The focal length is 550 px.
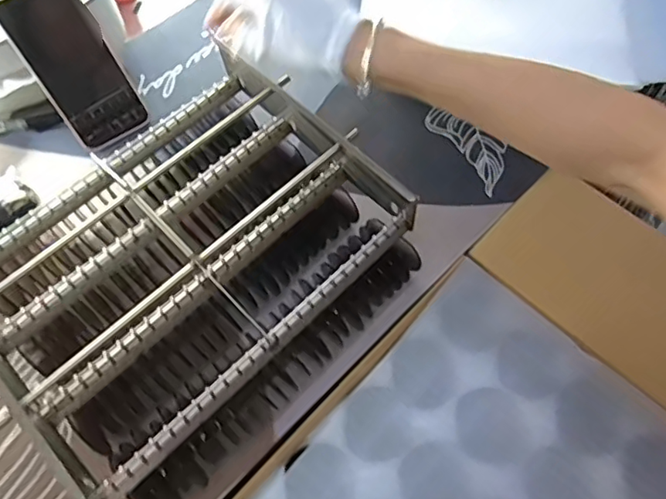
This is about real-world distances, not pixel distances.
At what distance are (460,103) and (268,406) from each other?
0.28 metres

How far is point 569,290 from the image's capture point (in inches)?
22.54

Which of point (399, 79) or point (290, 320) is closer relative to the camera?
point (399, 79)

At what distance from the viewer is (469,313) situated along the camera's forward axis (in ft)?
1.73

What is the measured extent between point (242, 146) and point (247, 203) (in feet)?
0.18

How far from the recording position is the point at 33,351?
45.2 centimetres

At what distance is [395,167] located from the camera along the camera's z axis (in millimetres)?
600

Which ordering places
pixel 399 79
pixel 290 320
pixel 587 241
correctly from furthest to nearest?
pixel 587 241, pixel 290 320, pixel 399 79

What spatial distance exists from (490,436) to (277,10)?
0.40 meters

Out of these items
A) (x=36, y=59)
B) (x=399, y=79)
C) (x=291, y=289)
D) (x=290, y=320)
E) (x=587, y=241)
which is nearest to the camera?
(x=399, y=79)

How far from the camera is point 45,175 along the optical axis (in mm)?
607

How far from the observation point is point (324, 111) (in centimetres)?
60.3

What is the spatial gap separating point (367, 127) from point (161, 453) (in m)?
0.37

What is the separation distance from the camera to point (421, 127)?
59.1cm

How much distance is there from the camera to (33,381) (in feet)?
1.47

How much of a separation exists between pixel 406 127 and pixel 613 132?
0.27 meters

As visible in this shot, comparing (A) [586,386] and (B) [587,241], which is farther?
(B) [587,241]

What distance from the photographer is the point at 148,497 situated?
0.41 metres

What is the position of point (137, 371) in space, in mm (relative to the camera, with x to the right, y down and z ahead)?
(-165, 102, 481)

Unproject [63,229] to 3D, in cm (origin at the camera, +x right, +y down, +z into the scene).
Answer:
(-23.7, -1.8, 50.2)

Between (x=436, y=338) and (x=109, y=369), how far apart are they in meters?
0.28

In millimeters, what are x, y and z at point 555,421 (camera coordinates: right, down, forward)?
(200, 154, 492)

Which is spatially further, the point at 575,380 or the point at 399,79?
the point at 575,380
